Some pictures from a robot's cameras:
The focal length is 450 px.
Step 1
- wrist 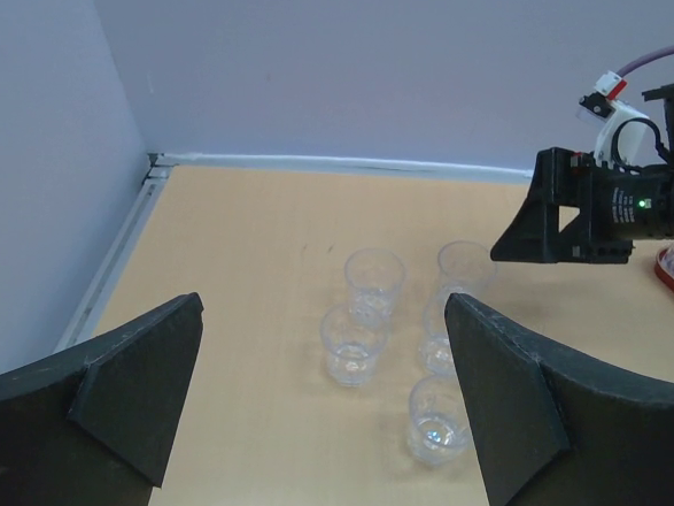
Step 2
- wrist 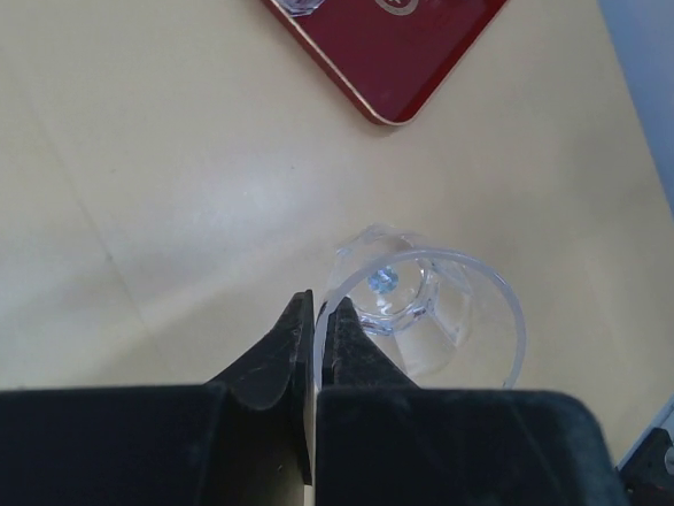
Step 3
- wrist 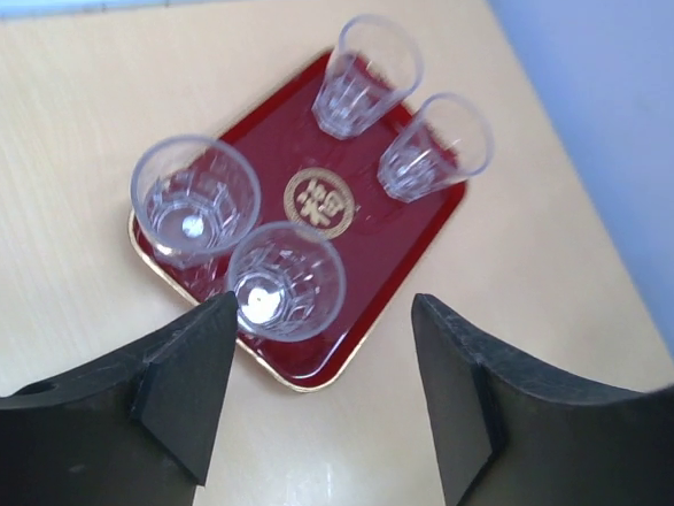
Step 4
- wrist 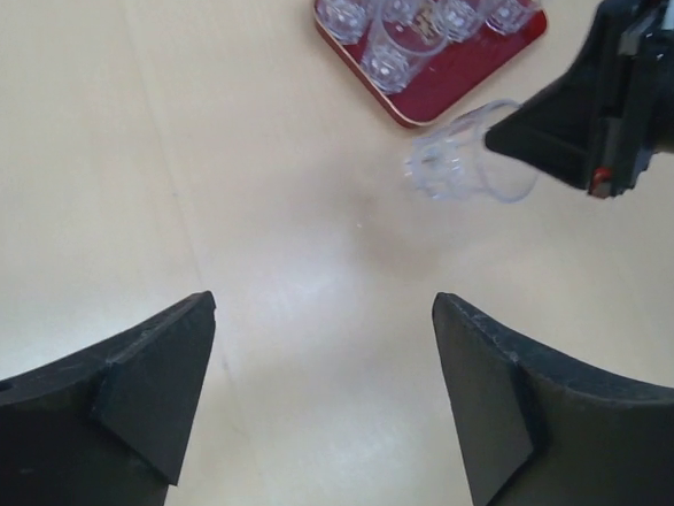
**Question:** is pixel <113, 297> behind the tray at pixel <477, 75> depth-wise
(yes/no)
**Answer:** no

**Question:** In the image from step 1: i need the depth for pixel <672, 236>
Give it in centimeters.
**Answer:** approximately 34.9 cm

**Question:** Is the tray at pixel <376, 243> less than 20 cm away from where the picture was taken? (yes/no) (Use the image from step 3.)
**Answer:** no

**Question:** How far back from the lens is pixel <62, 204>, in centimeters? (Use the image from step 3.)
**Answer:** approximately 26.6 cm

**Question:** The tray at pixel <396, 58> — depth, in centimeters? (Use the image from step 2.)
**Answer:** approximately 37.0 cm

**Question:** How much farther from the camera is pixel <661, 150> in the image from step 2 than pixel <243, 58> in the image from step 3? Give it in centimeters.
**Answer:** 20.4 cm

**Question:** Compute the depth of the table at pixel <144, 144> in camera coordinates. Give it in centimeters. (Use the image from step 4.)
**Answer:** approximately 36.1 cm

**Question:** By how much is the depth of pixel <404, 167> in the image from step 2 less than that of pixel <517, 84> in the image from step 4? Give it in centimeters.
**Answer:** 11.3 cm

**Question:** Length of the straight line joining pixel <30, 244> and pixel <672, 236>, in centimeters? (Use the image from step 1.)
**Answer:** approximately 59.8 cm

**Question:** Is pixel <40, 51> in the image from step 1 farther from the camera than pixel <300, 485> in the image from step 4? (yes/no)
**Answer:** yes

